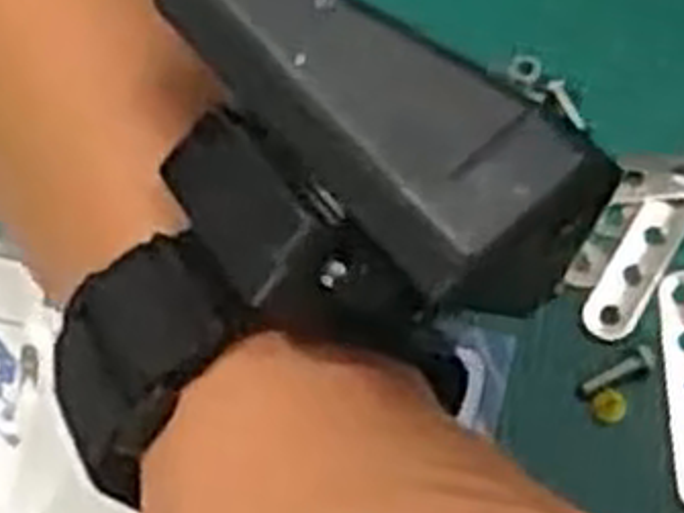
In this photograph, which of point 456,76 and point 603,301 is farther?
point 603,301

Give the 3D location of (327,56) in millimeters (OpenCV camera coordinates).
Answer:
(-2, -29, 230)

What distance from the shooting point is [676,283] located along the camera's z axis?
0.31 metres

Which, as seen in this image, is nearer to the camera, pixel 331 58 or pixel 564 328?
pixel 331 58

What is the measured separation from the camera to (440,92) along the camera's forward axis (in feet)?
0.74

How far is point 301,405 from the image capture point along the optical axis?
0.738 feet

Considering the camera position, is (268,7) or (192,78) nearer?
(268,7)

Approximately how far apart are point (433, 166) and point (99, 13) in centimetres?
7.7

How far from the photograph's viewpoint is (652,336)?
1.002 ft

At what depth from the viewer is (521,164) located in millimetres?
215

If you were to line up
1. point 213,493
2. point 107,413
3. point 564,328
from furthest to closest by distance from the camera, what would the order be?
1. point 564,328
2. point 107,413
3. point 213,493

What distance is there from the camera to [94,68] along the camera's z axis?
25.9 centimetres

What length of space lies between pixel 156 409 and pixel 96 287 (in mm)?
23

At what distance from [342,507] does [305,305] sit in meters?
0.04

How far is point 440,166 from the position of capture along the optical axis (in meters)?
0.22

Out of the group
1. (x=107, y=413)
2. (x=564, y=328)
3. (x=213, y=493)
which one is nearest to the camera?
(x=213, y=493)

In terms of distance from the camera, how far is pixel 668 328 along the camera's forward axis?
0.31 m

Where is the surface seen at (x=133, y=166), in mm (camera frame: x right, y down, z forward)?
(-32, -14, 248)

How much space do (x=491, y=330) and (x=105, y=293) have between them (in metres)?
0.09

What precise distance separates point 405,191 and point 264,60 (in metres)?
0.03

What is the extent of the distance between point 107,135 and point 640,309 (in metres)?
0.11

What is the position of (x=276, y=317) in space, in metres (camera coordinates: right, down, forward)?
(-0.010, 0.009, 0.231)

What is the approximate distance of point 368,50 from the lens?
22.9 centimetres
